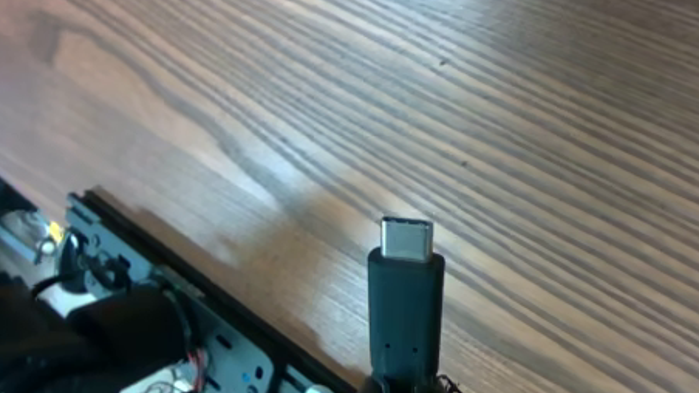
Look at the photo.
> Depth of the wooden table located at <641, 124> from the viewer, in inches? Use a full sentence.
Seen from the camera, the wooden table located at <641, 124> lies at a depth of 8.3 inches.
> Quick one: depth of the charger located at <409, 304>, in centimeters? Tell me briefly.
The depth of the charger located at <409, 304> is 8.2 centimeters.
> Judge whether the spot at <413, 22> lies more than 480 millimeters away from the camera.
no
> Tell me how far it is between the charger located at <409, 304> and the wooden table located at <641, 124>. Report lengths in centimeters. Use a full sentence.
The segment joining the charger located at <409, 304> and the wooden table located at <641, 124> has a length of 18.3 centimeters.
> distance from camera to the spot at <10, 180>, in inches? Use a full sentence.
Along the camera's viewing axis, the spot at <10, 180> is 20.9 inches out.
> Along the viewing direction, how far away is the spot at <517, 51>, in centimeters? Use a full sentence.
Seen from the camera, the spot at <517, 51> lies at a depth of 23.8 centimeters.
